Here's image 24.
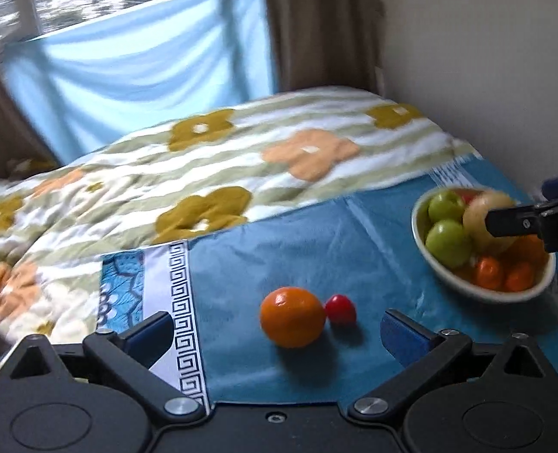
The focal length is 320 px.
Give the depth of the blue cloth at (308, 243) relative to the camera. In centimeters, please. About 40.6cm
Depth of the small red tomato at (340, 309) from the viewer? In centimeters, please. About 30.1cm
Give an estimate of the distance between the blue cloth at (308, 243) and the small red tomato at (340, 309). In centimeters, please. About 12.2cm
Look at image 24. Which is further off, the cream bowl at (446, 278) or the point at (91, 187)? The point at (91, 187)
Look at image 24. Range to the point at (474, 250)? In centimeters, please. About 31.6cm
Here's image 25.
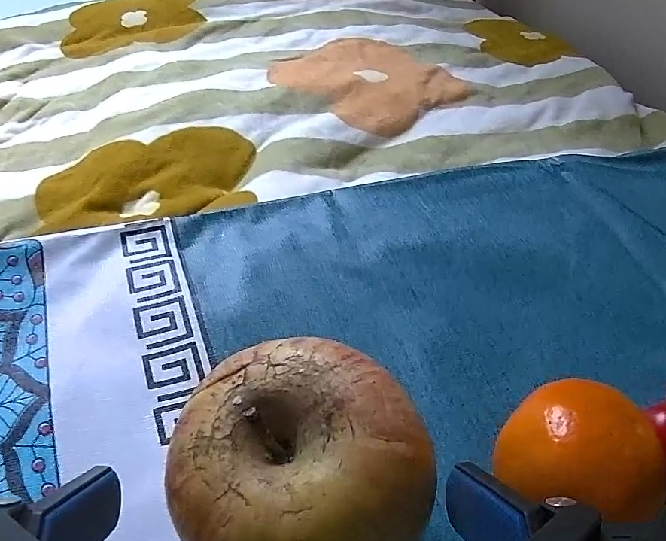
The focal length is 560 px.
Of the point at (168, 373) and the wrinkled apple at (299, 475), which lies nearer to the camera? The wrinkled apple at (299, 475)
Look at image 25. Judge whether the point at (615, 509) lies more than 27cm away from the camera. No
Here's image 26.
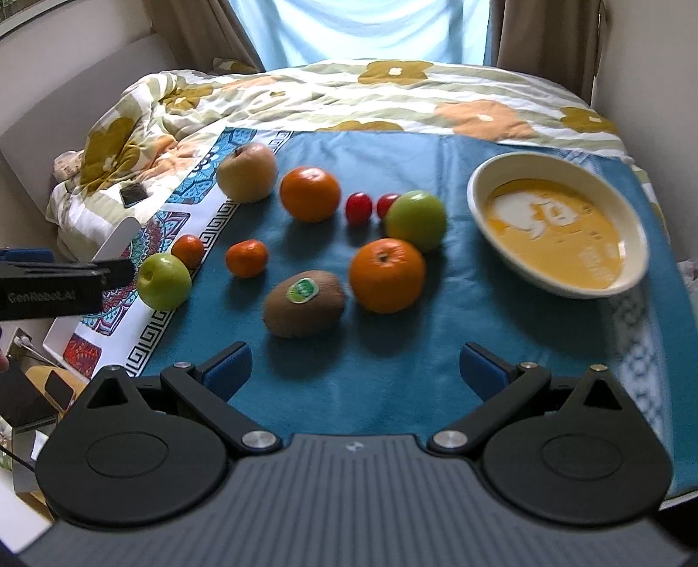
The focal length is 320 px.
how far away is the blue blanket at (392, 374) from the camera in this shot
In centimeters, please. About 22.4cm
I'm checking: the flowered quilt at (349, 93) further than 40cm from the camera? Yes
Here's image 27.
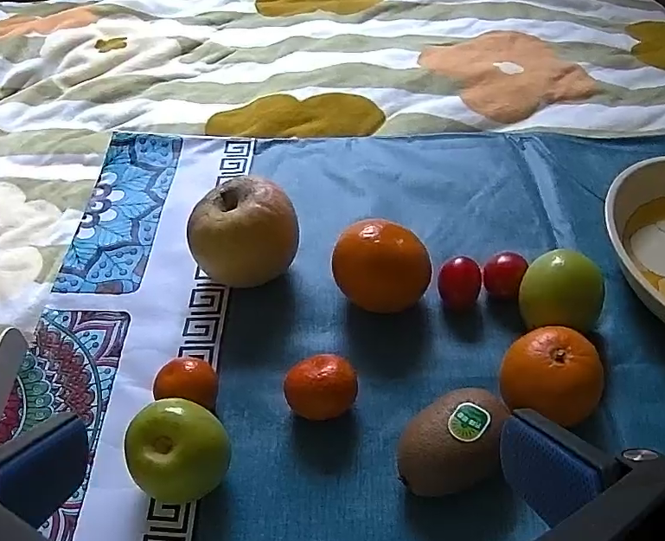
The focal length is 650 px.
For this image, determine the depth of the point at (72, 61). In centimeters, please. About 108.9cm
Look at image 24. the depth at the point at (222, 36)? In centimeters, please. About 137.0cm
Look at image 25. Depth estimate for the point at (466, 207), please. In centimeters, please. About 29.7cm
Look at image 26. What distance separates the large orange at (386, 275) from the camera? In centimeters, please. About 23.2cm
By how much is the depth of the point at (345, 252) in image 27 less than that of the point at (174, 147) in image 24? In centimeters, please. 72.8cm
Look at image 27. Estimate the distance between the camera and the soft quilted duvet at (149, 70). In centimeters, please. About 107.2cm
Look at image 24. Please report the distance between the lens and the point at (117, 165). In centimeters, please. About 107.5cm
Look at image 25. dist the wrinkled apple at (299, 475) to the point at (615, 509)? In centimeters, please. About 9.3cm
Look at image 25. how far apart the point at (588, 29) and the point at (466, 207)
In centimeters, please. About 110.2cm
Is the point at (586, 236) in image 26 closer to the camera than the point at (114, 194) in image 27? Yes
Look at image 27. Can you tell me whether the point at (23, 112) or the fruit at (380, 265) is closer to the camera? The fruit at (380, 265)
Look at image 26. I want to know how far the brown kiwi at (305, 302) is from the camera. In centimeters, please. About 23.1cm
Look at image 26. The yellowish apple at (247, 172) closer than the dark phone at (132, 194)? Yes
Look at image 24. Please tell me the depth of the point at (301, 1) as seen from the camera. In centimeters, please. About 119.4cm
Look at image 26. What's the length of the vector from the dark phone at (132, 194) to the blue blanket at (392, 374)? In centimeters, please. About 94.5cm
